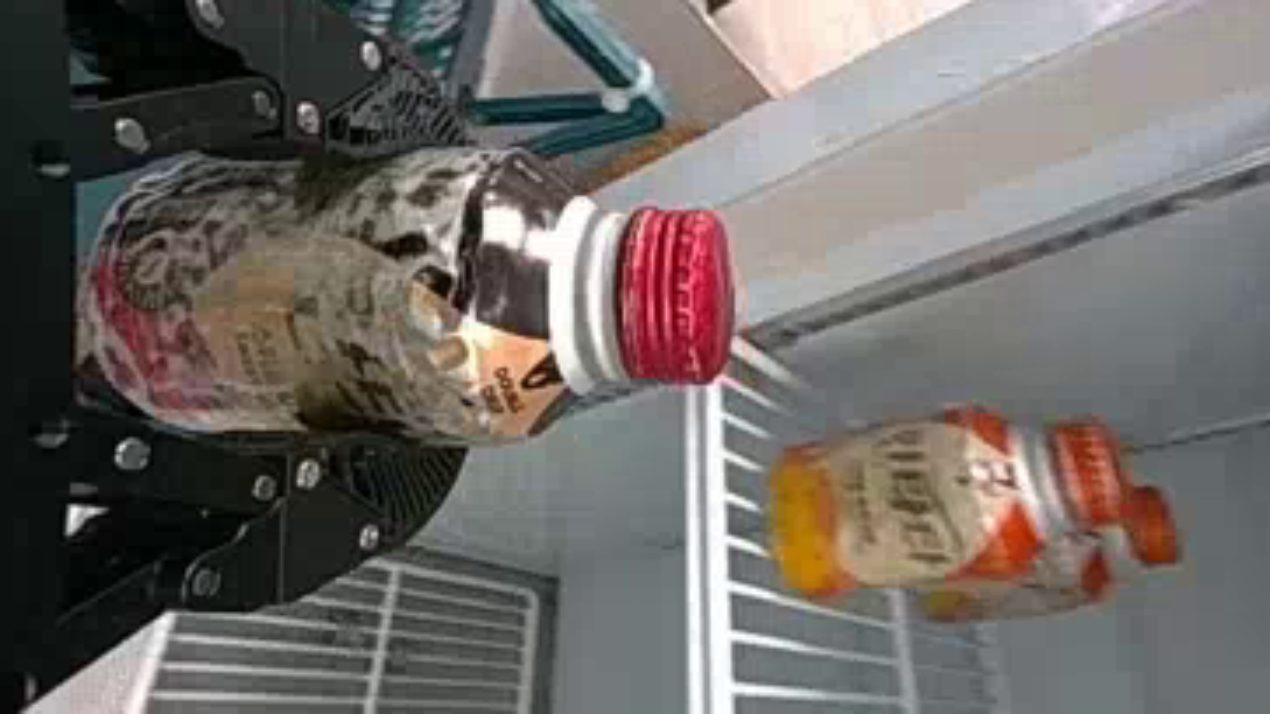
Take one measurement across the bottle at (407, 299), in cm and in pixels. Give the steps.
Actual size: about 5.4 cm
Edge pixels: (407, 155), (407, 435)
Size in pixels = 435 - 155 = 280 px
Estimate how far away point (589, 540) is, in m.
0.662
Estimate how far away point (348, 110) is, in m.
0.142
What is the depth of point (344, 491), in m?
0.135
